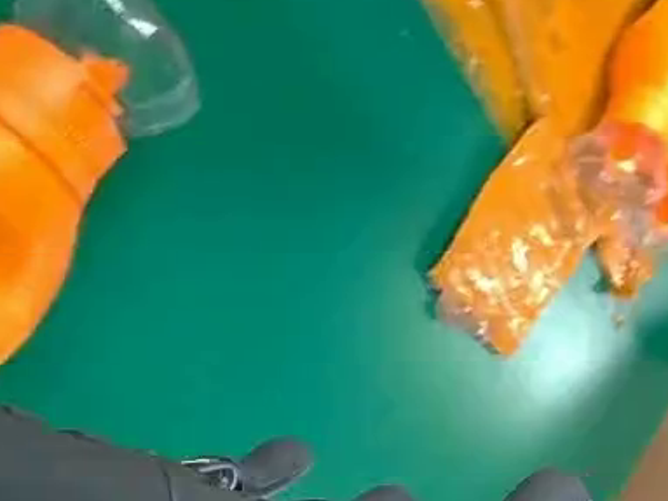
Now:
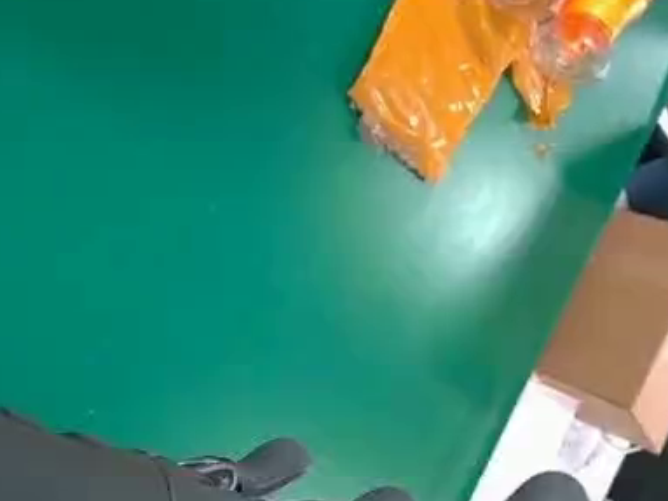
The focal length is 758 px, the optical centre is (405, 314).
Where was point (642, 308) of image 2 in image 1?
out of view
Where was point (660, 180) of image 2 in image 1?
out of view
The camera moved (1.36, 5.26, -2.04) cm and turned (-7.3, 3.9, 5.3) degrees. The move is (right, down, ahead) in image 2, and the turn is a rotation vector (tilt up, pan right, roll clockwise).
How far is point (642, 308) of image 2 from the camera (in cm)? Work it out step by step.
Match in image 1: out of view, so can't triangulate
Estimated depth ≈ 78.8 cm
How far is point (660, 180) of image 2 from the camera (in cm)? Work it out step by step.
Match in image 1: out of view, so can't triangulate
Estimated depth ≈ 84.6 cm
